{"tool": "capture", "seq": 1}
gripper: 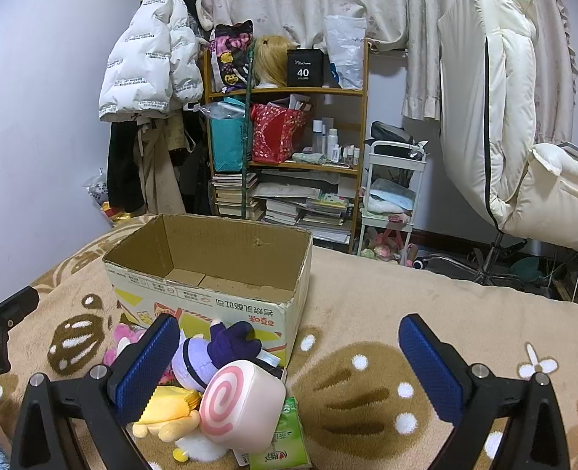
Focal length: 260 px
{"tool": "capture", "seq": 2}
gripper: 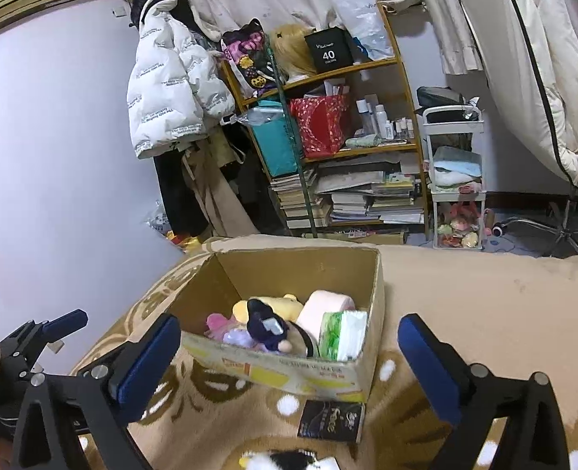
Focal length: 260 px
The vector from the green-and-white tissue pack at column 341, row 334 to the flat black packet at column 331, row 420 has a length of 0.105 m.
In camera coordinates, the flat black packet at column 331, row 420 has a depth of 0.213 m.
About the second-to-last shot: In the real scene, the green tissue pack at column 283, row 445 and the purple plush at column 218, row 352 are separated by 0.107 m, point to point.
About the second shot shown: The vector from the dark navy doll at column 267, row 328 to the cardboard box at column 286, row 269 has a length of 0.146 m.
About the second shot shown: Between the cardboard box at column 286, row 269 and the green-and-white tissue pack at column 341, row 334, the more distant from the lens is the cardboard box.
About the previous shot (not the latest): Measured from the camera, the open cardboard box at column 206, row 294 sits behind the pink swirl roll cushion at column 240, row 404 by 0.068 m.
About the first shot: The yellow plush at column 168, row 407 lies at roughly 0.162 m from the camera.
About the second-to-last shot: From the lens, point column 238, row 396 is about 0.174 m away.
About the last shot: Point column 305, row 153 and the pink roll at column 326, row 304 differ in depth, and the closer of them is the pink roll at column 326, row 304.
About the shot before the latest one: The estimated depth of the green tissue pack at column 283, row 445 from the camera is 0.173 m.
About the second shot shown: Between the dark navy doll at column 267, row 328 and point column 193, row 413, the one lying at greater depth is point column 193, row 413.
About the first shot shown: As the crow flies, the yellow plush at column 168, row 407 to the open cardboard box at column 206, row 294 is 0.114 m.
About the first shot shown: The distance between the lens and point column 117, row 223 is 1.132 m.
